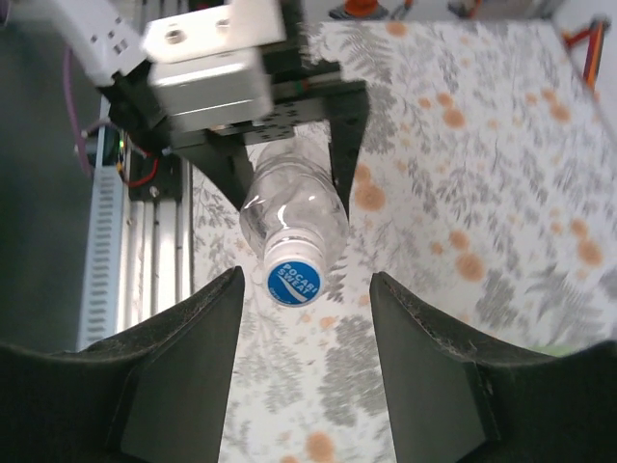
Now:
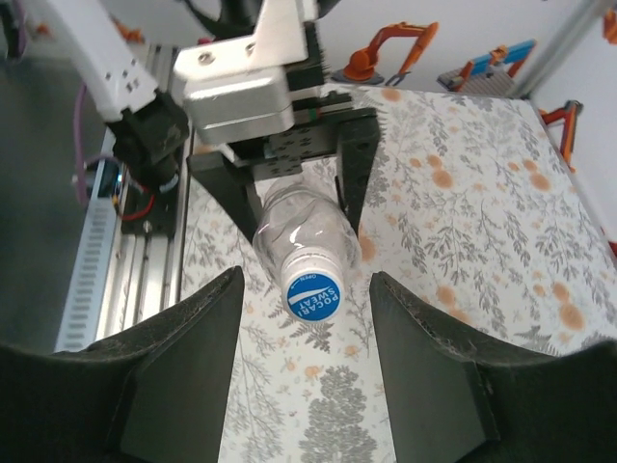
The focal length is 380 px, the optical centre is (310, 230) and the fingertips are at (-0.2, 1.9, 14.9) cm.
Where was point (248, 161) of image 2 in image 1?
[236, 129]
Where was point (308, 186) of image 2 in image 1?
[299, 155]
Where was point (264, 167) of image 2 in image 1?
[253, 134]
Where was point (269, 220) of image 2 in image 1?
[256, 195]
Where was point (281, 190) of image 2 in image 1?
[271, 160]
